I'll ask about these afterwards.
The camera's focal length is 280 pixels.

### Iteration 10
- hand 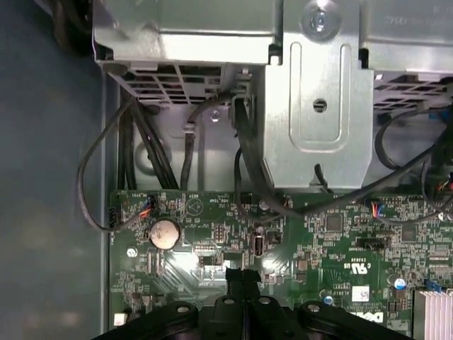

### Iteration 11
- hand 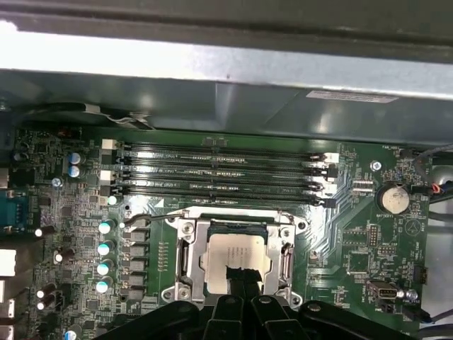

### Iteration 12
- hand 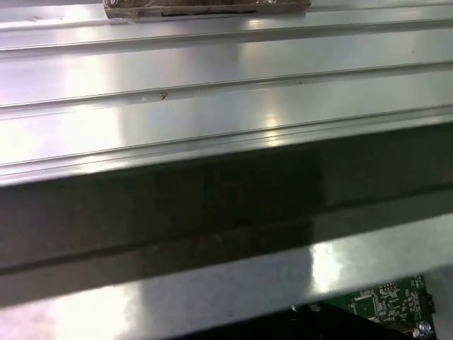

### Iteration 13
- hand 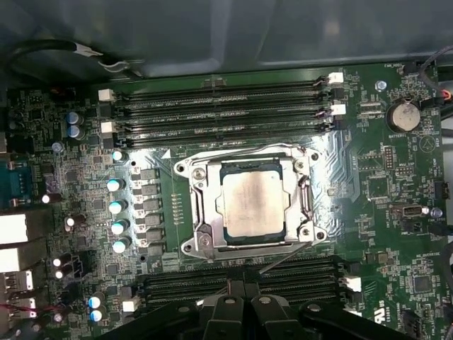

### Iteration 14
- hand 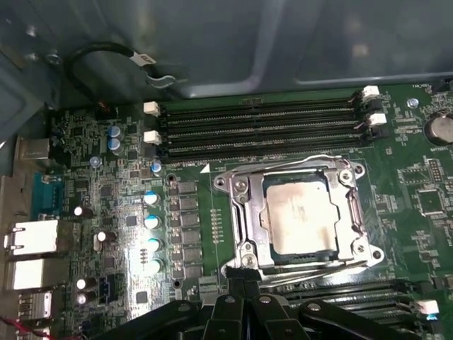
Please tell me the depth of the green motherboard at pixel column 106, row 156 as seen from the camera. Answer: 19.1 cm.
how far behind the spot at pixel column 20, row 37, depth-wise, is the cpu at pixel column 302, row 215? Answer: 4.9 cm.
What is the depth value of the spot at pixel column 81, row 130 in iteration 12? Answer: 19.3 cm.
